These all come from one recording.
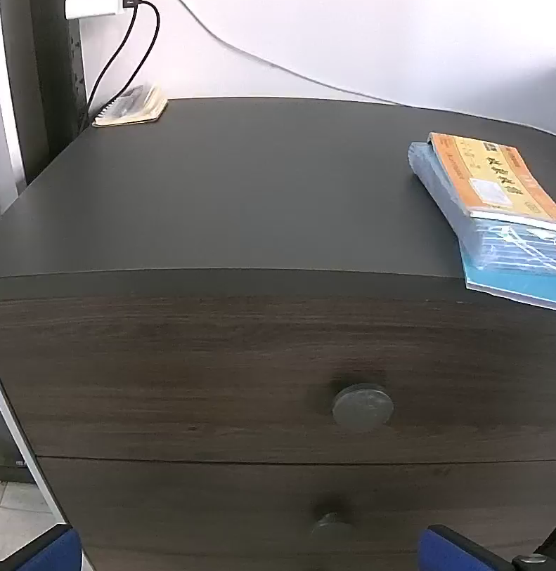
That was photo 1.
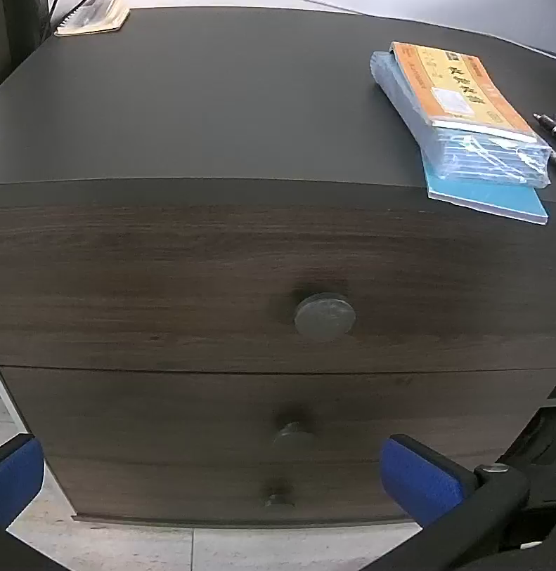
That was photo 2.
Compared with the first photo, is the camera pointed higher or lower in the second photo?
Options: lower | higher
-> lower
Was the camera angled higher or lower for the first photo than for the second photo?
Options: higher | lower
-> higher
